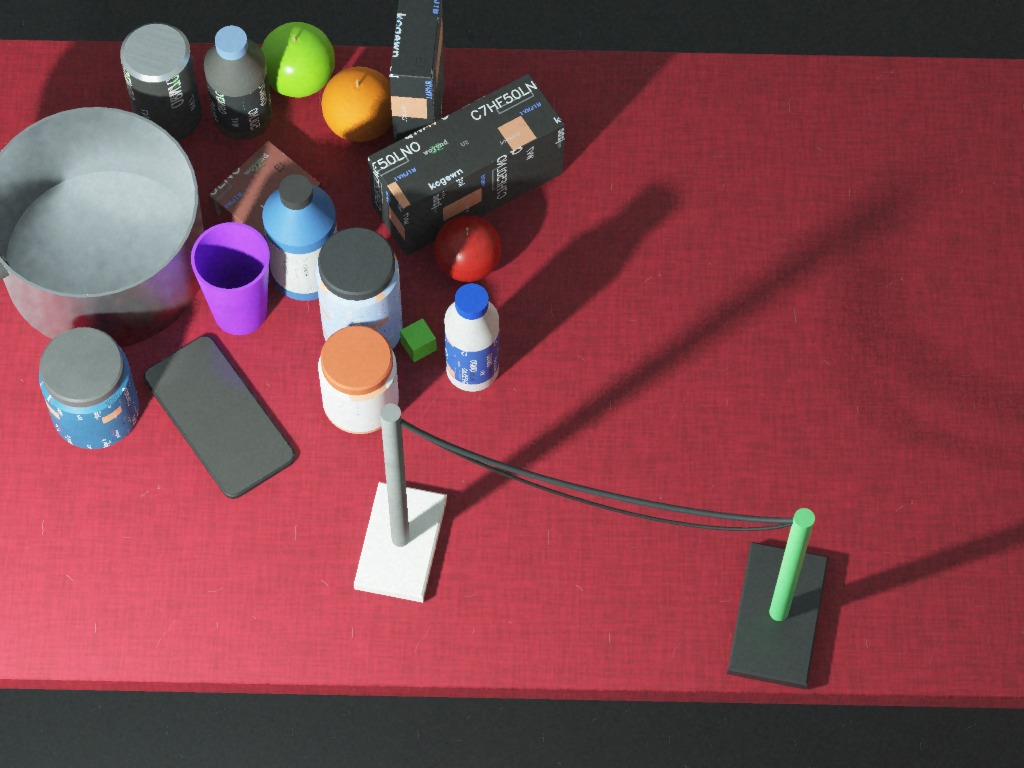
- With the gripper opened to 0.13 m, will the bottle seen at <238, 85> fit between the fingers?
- yes
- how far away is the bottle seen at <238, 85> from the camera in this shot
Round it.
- around 2.6 m
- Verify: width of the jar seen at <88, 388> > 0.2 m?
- no
